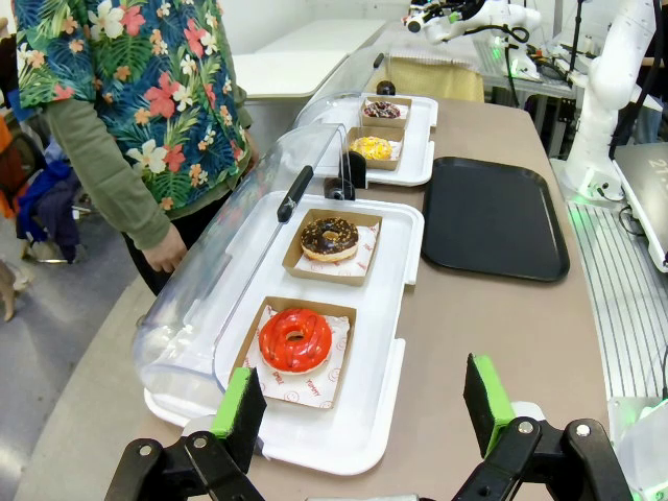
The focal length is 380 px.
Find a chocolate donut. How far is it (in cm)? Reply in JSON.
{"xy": [330, 239], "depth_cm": 60.0}
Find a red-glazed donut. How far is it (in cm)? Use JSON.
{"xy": [295, 339], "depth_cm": 47.0}
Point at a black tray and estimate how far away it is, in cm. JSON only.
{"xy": [491, 218], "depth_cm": 65.7}
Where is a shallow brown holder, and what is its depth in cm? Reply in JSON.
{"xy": [360, 219], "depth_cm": 64.4}
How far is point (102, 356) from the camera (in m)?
1.474
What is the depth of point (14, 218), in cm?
175.8
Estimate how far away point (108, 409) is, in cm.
128.1
